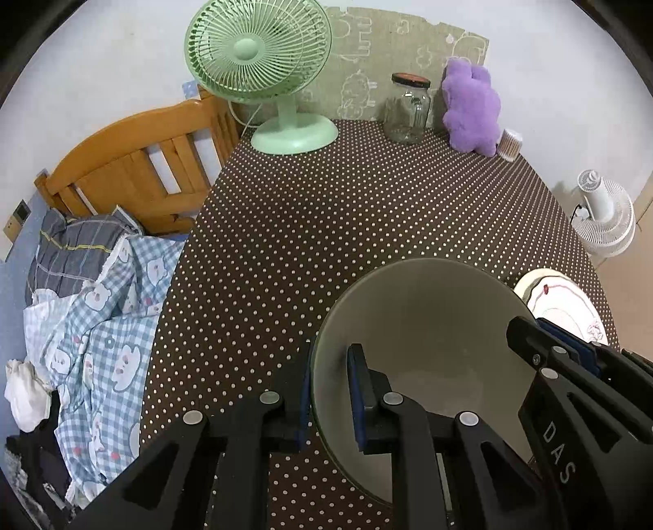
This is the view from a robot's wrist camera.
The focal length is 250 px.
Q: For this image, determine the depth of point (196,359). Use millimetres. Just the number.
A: 216
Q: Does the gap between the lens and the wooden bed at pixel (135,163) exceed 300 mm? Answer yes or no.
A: Yes
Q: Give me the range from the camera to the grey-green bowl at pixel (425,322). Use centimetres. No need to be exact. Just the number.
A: 14
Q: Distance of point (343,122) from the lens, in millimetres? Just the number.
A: 466
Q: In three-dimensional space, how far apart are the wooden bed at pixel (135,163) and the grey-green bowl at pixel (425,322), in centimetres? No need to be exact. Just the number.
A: 79
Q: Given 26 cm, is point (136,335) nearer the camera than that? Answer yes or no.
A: No
